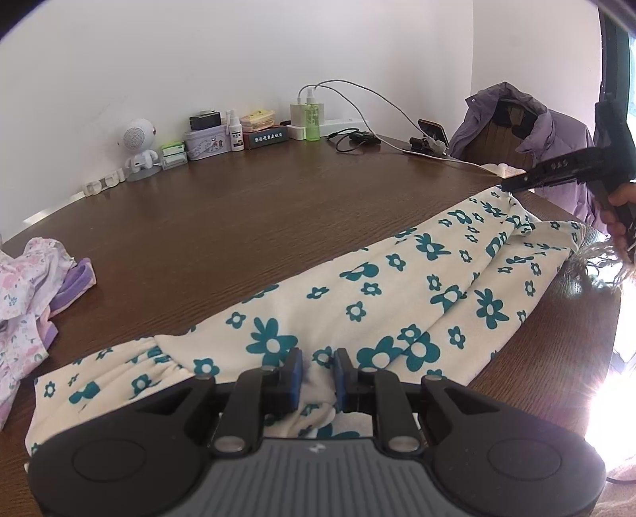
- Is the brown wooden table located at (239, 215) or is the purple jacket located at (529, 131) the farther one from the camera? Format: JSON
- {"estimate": "purple jacket"}
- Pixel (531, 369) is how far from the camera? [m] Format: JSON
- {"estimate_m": 0.161}
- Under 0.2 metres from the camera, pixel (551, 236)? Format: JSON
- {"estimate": false}
